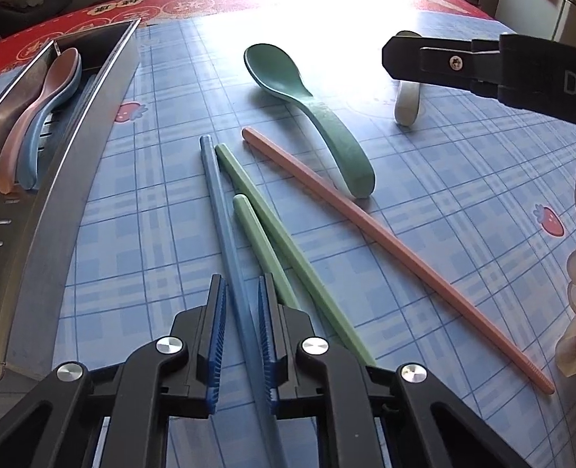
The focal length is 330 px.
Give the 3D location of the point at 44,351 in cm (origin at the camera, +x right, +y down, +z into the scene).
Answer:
(-9.5, 5.1, 9.9)

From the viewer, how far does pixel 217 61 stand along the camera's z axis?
243 millimetres

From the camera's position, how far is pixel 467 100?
0.778 feet

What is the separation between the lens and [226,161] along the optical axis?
0.552ft

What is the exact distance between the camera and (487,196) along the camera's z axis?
0.174 meters

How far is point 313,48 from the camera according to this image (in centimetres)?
26.5

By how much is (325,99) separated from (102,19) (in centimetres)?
36.0

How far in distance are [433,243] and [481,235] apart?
0.113ft

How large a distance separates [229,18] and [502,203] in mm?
330

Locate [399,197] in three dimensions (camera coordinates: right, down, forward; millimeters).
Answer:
(61, -19, 168)

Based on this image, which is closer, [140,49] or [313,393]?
[313,393]

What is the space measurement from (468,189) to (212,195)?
0.150 meters

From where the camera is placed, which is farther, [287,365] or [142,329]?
[142,329]

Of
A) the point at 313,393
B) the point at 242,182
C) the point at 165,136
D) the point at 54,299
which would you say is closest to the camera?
the point at 313,393

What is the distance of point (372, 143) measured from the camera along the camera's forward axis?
0.191 metres

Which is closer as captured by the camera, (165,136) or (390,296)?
(390,296)

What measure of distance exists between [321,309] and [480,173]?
14.2 centimetres

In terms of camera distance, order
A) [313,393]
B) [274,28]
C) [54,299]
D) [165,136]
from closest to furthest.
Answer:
[313,393] < [54,299] < [165,136] < [274,28]

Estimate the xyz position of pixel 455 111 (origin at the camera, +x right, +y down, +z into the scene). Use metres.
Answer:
(0.138, -0.092, 0.224)

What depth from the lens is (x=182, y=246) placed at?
0.143 m

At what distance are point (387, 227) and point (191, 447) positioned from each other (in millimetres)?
129

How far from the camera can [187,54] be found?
0.249 meters

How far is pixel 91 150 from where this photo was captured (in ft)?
0.501
